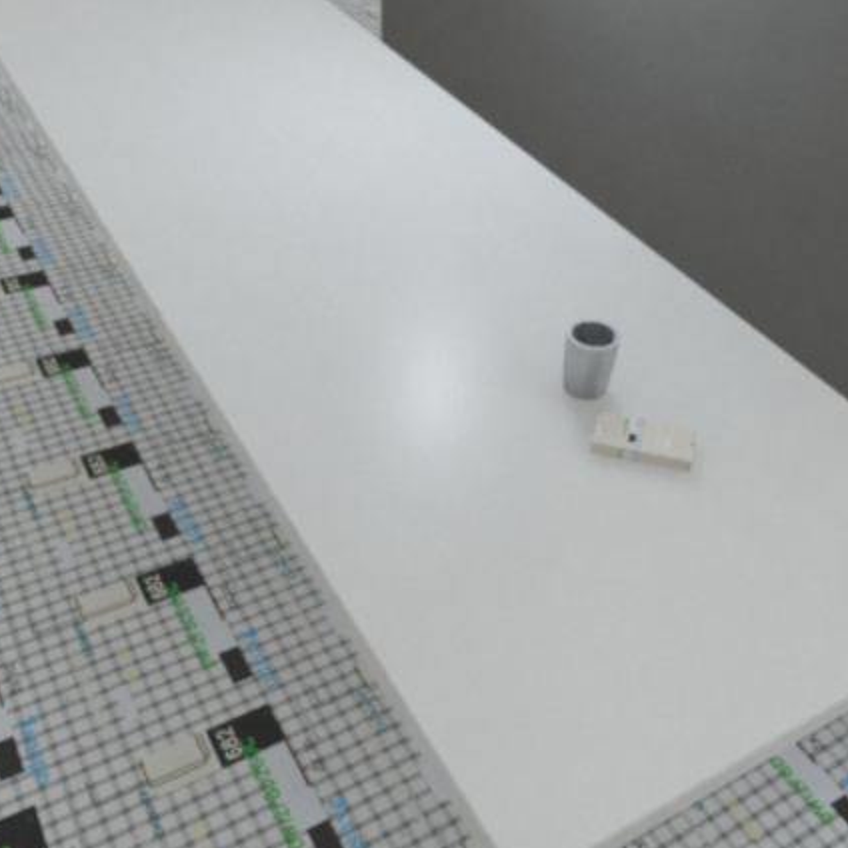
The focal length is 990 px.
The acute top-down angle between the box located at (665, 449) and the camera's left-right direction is 16 degrees.
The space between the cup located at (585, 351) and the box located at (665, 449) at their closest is 3 cm.
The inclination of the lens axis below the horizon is 40 degrees.
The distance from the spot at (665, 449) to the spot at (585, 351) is 13 cm.
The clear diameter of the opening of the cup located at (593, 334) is 4 cm.
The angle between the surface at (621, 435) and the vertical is 89 degrees.
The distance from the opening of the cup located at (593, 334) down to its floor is 6 cm.
